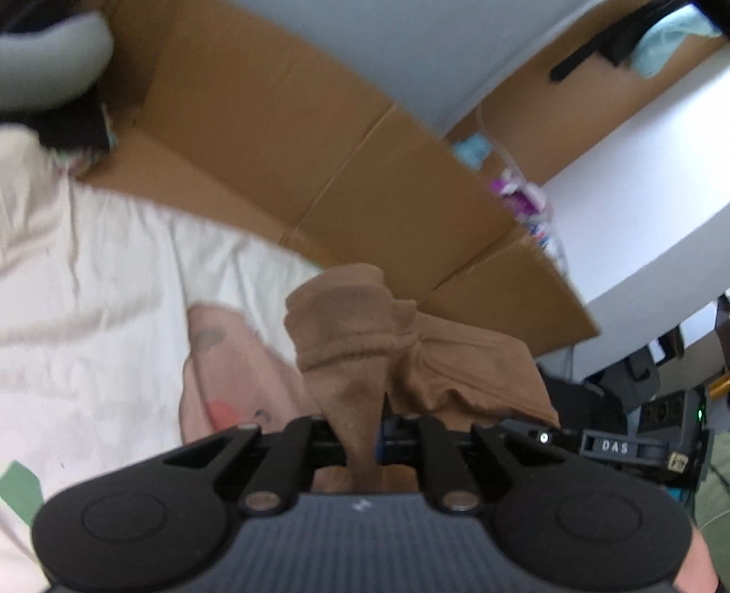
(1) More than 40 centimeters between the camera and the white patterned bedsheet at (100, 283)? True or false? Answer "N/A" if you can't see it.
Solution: False.
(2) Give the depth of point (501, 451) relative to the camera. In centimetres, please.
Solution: 7.7 centimeters.
